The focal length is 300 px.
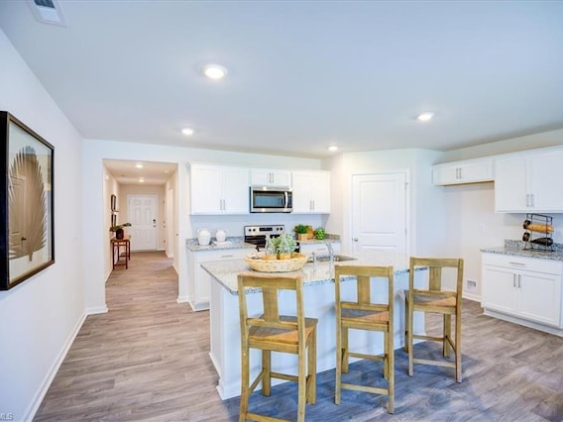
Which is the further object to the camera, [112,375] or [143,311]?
[143,311]

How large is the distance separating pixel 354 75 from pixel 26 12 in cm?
199

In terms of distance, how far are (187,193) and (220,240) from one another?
0.92m

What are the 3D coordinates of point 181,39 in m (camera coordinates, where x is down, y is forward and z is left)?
(-1.02, 1.79, 0.59)

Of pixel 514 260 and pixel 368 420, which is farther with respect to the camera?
pixel 514 260

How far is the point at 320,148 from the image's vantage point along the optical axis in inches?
189

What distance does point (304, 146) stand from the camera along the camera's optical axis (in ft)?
15.4

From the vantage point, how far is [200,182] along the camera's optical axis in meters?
4.62

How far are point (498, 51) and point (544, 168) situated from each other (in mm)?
2555

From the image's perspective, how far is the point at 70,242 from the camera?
3.48 metres

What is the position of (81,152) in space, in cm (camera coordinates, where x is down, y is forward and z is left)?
(-82, 420, 276)

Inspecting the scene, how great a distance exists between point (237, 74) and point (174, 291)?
4301 millimetres

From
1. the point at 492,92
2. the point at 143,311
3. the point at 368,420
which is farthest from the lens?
the point at 143,311

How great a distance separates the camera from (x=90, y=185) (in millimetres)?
4279

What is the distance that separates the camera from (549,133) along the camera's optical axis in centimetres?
381

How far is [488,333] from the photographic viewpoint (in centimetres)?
343

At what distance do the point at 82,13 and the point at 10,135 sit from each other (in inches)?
33.1

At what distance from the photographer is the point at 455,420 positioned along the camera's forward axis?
2.01 meters

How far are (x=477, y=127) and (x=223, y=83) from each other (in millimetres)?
3102

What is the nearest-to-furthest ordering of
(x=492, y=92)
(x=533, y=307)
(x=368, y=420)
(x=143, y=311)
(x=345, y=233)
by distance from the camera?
1. (x=368, y=420)
2. (x=492, y=92)
3. (x=533, y=307)
4. (x=143, y=311)
5. (x=345, y=233)

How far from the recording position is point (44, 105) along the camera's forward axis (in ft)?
8.31

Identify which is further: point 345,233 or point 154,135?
point 345,233

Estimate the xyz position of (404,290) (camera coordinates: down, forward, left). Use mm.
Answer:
(754, 2803, -1168)
